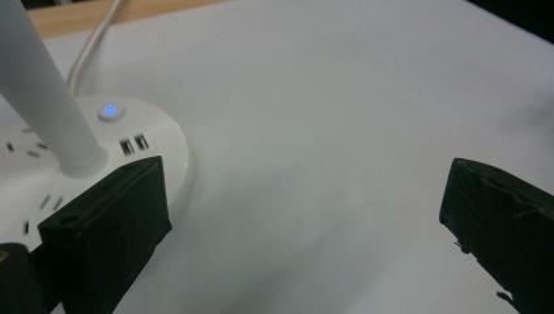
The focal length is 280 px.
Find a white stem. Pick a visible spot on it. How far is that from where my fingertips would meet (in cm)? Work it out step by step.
Where the fingertips would meet: at (301, 176), depth ≈ 11.4 cm
White stem: at (47, 98), depth ≈ 11.8 cm
Forward = object depth - fingertip depth = 11.8 - 11.4 = 0.4 cm
Right of the fingertips ≈ -10.6 cm
Down from the fingertips ≈ -3.2 cm
Total distance = √(forward² + right² + down²) = √(0.4² + (-10.6)² + (-3.2)²) = 11.1 cm
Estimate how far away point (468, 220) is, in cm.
7.8
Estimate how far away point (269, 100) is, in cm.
25.9
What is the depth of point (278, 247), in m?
0.180
